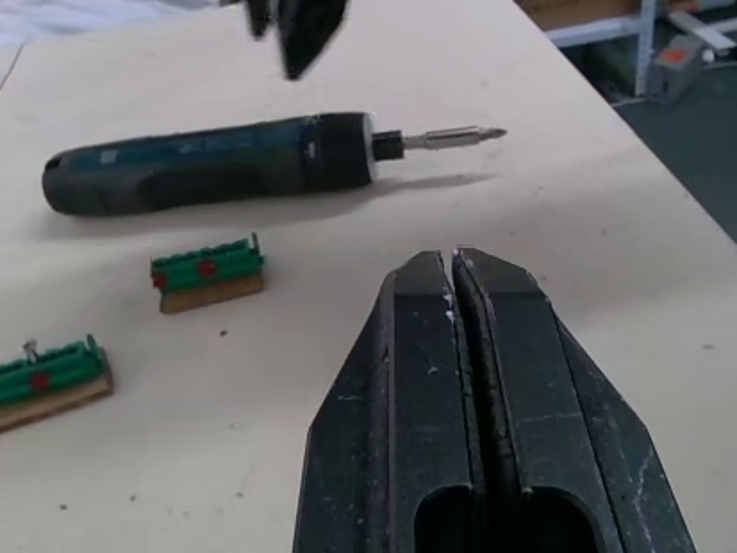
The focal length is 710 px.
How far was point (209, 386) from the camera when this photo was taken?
0.869 feet

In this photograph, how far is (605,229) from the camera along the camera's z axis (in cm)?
30.2

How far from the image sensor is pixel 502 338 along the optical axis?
7.3cm

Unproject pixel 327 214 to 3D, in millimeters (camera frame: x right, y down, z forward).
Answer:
(-19, -30, 335)

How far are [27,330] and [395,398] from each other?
0.278 metres

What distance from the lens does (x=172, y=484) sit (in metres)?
0.236

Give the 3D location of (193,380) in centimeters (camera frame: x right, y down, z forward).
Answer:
(-6.6, 3.9, 26.8)

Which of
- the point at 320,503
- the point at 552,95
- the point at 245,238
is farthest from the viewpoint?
the point at 552,95

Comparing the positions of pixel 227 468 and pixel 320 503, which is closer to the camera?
pixel 320 503

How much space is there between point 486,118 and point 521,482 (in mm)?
339

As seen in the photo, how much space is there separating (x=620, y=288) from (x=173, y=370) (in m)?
0.176

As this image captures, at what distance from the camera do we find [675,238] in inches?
11.48

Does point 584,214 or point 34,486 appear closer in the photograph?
point 34,486

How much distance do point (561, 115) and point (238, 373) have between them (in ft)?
0.735

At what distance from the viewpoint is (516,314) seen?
0.248 feet

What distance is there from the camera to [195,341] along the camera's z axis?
0.931 feet

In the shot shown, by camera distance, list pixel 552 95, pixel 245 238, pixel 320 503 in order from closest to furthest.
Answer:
pixel 320 503, pixel 245 238, pixel 552 95

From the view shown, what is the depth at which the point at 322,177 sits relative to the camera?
333 mm

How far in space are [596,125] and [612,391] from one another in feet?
1.053

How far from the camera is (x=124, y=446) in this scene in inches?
9.84

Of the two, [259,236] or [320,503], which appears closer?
[320,503]

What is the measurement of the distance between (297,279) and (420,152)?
10.8cm

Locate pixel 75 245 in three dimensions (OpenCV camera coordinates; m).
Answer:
(-0.144, -0.016, 0.346)
